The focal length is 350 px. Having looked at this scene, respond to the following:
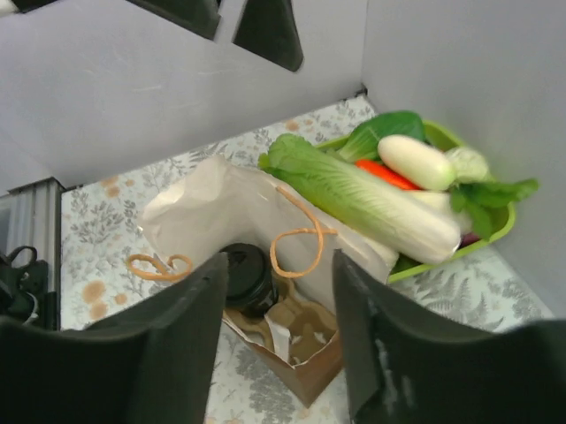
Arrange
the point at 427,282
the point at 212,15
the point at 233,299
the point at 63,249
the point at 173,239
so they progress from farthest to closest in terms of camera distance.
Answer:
the point at 63,249, the point at 427,282, the point at 233,299, the point at 173,239, the point at 212,15

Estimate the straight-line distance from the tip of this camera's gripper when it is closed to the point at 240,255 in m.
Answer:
0.33

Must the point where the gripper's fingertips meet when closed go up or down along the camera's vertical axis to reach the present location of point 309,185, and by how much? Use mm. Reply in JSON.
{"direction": "up", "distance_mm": 64}

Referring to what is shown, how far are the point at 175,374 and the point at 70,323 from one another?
1.970 feet

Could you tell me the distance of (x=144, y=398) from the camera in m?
0.06

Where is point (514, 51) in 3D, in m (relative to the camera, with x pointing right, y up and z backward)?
(0.301, 0.214, -0.448)

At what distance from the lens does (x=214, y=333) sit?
0.12 m

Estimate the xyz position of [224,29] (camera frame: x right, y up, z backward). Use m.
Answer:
(-0.109, 0.345, -0.638)

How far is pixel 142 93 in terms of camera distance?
67.5cm

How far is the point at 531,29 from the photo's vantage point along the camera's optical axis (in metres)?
0.42

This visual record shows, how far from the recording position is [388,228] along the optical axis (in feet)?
1.51

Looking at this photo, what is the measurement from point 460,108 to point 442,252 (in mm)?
275

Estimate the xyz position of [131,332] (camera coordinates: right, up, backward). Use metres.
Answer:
(-0.029, -0.022, -0.065)

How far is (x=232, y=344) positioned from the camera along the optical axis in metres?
0.52

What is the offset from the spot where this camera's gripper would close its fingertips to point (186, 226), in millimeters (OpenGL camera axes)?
(-110, 7, -250)

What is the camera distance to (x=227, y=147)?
765 mm

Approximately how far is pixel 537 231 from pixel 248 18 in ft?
1.63

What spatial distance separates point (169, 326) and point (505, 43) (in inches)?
21.99

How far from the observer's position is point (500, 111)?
0.50 meters

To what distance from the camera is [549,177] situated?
0.46m

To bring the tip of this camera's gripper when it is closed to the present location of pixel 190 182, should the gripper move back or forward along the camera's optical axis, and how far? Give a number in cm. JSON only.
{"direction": "forward", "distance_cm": 21.8}

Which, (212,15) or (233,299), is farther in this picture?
(233,299)

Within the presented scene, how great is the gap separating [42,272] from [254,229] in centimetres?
42.0

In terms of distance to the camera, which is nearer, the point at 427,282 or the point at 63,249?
the point at 427,282

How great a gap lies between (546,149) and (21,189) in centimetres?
95.6

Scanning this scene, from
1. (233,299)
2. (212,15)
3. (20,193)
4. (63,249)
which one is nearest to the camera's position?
(212,15)

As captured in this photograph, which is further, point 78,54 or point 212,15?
point 78,54
